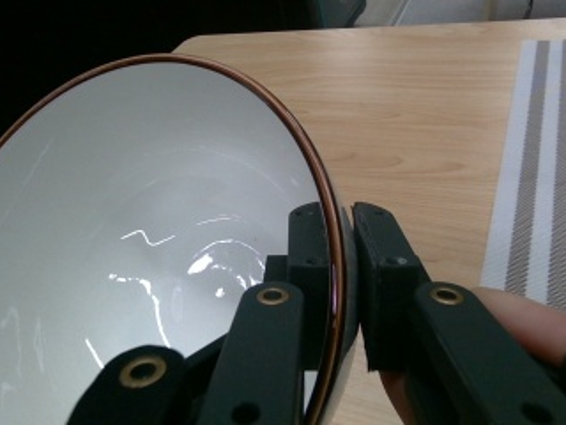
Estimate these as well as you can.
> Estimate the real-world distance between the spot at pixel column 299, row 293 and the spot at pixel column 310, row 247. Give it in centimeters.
1.6 cm
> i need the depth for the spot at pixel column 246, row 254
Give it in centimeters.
17.0 cm
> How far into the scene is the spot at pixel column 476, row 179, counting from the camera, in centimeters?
28.8 cm
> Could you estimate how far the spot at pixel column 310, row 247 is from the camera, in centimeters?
8.5 cm
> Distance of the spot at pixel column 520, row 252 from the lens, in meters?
0.239 m
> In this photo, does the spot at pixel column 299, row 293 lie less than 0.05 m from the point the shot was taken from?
nope
